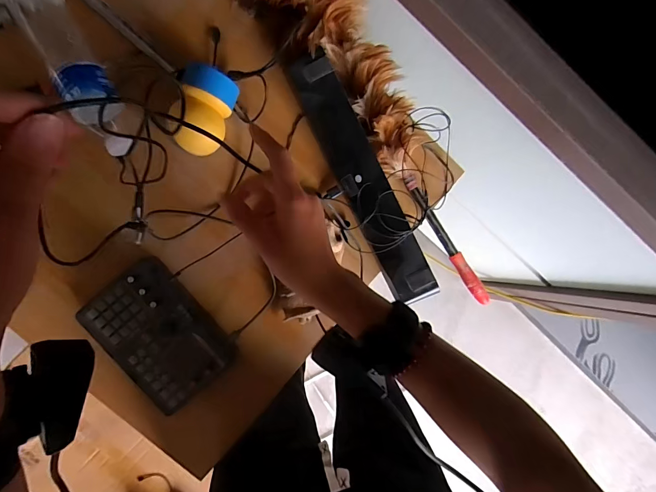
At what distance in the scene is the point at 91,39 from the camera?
44.4 centimetres

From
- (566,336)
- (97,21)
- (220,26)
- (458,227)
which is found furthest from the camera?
(566,336)

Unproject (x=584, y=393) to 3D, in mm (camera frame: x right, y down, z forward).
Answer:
(990, 570, 1367)

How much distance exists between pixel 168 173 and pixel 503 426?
47.9 cm

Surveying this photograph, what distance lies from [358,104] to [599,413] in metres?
1.577

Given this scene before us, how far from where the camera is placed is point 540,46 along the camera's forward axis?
0.496 m

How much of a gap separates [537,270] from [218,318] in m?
0.813

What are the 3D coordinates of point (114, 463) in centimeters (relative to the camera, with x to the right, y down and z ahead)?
(-43.4, 44.3, 72.1)

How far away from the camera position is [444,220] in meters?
1.051

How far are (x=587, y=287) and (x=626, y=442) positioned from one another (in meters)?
1.053

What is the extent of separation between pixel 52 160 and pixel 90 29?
0.401 m

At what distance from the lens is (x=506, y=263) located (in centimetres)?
100.6

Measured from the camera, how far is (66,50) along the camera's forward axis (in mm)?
427

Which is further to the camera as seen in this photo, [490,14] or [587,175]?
[587,175]

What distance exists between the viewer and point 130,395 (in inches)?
19.06

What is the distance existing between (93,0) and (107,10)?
17 millimetres

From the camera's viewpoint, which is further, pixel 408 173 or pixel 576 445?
pixel 576 445

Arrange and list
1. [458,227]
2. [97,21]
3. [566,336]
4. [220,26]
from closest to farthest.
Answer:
[97,21] < [220,26] < [458,227] < [566,336]

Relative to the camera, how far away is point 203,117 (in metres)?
0.445

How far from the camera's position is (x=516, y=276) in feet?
3.326

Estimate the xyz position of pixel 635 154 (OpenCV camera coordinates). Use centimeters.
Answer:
(43.6, -13.0, 50.2)

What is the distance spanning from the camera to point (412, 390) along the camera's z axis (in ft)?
0.911

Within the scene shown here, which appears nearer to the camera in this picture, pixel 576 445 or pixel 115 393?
pixel 115 393
